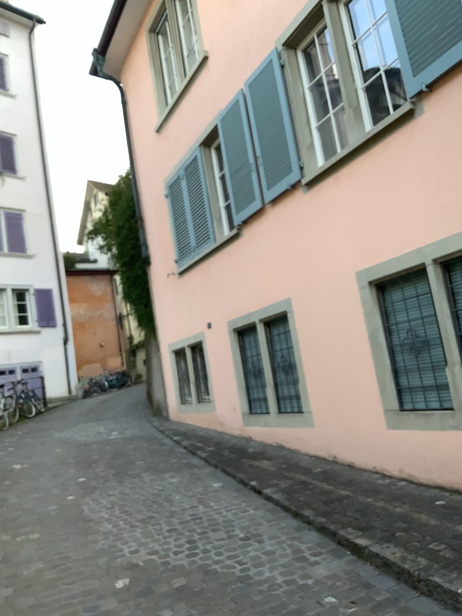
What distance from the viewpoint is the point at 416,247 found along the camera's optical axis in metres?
4.07

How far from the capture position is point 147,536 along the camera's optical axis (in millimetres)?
3865

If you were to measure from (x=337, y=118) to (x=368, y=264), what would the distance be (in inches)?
56.9

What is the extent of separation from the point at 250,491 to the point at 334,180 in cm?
297

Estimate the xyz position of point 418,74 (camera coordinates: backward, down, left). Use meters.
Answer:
(-3.86, -1.72, -1.39)

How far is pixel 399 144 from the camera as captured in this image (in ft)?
13.6

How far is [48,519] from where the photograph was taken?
14.4 ft

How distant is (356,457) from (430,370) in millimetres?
1269

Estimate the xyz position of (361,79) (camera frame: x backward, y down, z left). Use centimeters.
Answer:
(-450, -197, -112)

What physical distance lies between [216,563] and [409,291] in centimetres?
256

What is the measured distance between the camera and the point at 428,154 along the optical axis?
3.88 meters

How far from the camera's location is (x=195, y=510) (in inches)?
171

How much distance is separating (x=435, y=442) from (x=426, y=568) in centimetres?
134

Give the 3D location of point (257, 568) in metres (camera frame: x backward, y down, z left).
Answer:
(-3.23, 1.63, -0.16)

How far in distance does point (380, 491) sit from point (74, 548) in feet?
7.67

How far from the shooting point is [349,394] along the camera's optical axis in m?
4.95

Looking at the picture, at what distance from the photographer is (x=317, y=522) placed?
12.3ft

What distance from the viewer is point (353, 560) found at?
3.17 m
